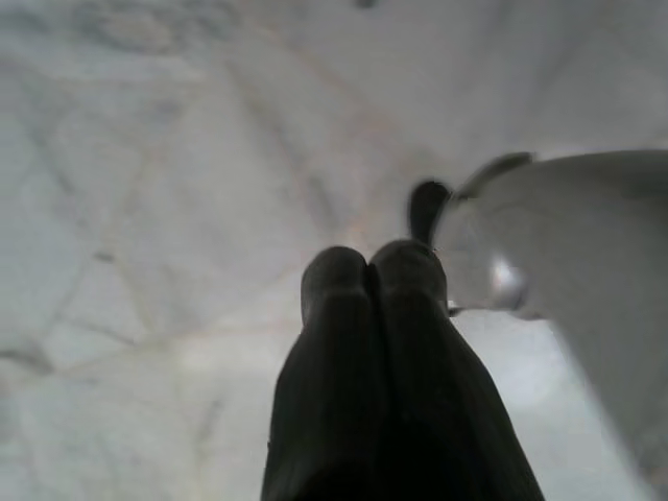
Which one's further back, pixel (98, 222) or pixel (75, 450)?
pixel (75, 450)

Please determine how far apart pixel (162, 117) and pixel (241, 283) are.
around 265 mm

How far from the camera would you say pixel (224, 408) is?
around 663 mm

Could you tell me how far apart pixel (270, 332) and pixel (98, 222) really are?
around 317 mm

Estimate the real-world distance between pixel (75, 450) and pixel (199, 281).
around 424 mm

Estimate the distance from the camera to pixel (270, 332).
around 633 mm

